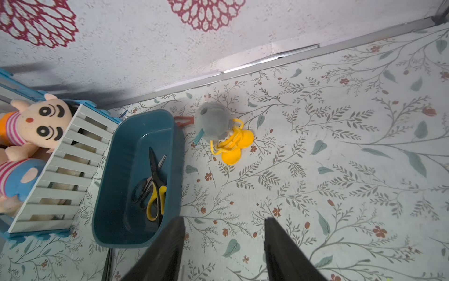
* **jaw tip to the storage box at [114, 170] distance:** 35 centimeters
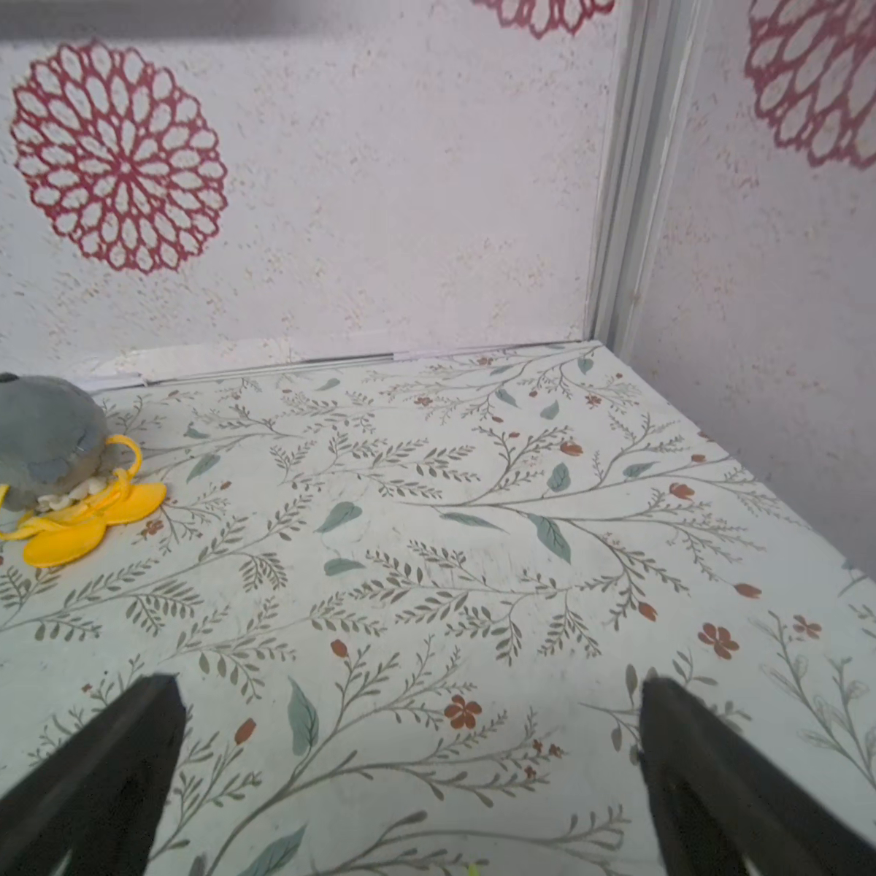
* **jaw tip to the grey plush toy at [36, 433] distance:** 30 centimeters
